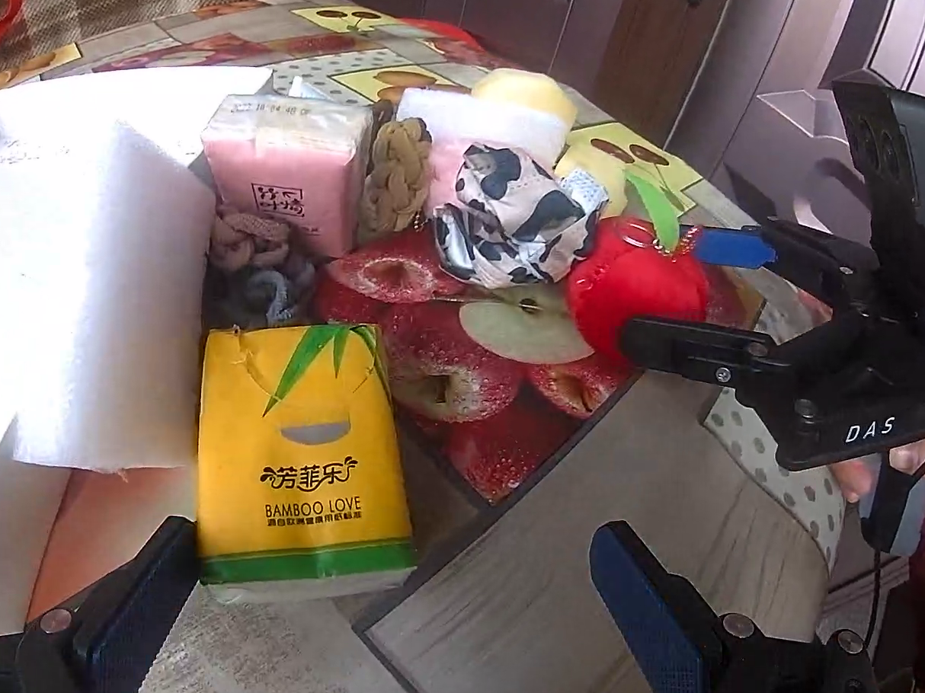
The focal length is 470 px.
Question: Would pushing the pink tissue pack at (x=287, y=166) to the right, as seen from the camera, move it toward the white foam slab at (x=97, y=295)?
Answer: No.

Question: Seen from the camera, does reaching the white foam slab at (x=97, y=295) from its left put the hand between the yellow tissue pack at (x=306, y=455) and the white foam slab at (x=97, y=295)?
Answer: No.

